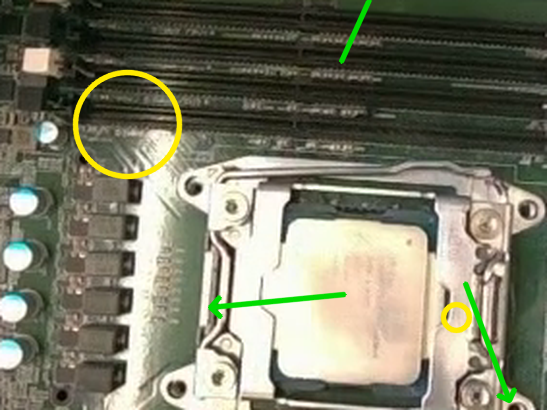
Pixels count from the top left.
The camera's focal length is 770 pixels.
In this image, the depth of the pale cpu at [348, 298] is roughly twenty-one centimetres.
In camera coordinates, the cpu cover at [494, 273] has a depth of twenty centimetres.
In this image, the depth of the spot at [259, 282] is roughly twenty-one centimetres.
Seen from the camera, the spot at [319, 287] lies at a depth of twenty-one centimetres.
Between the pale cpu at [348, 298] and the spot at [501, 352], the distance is four centimetres.
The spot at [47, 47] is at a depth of twenty-one centimetres.
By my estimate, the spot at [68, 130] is twenty-two centimetres from the camera.
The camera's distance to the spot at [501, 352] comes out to twenty centimetres.
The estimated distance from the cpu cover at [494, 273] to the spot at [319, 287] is five centimetres.
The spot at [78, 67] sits twenty-two centimetres from the camera.
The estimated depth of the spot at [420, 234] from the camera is twenty centimetres.
